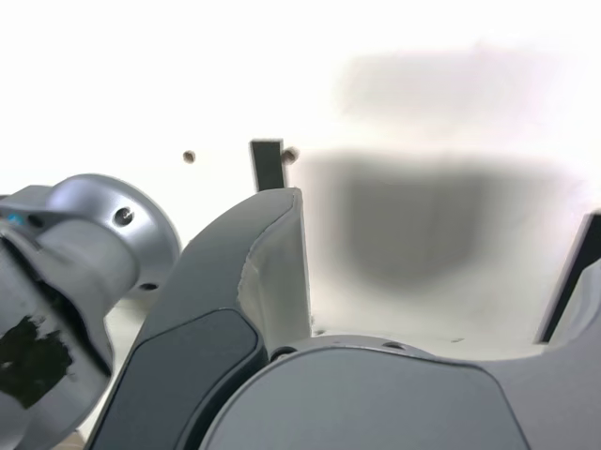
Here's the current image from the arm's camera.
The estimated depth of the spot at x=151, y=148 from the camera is 23 centimeters.
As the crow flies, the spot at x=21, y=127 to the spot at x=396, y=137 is 24 centimeters.
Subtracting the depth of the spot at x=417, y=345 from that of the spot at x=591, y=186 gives -8 centimeters.
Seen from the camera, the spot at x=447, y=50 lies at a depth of 17 centimeters.
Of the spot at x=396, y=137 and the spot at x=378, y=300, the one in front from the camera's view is the spot at x=396, y=137.
